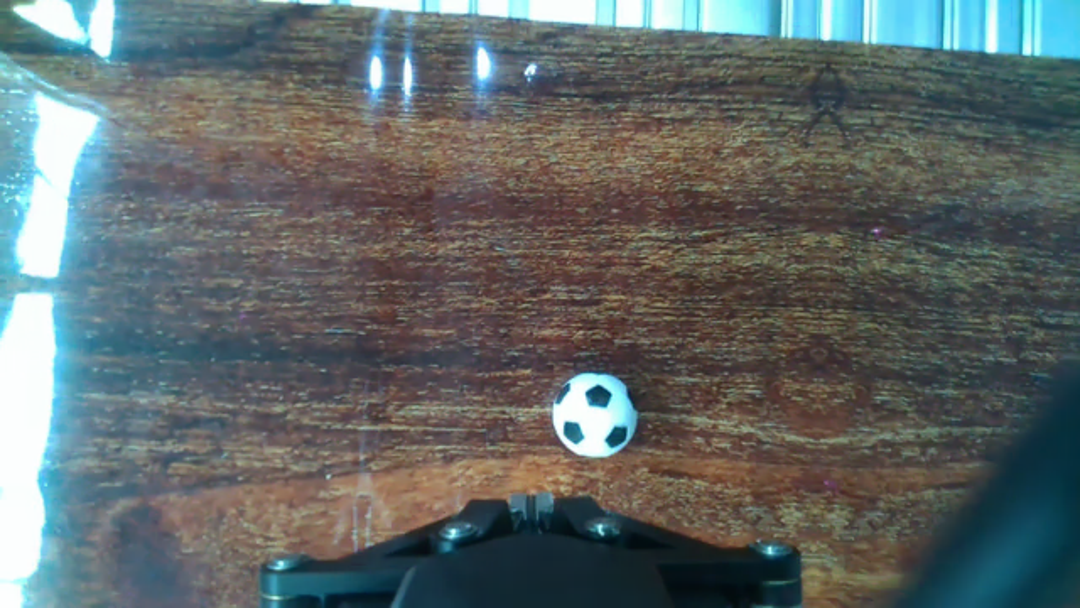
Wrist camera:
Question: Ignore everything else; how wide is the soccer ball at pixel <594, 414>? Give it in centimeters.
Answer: 3.5 centimeters

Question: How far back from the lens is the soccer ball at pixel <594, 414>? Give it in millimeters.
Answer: 308 millimeters

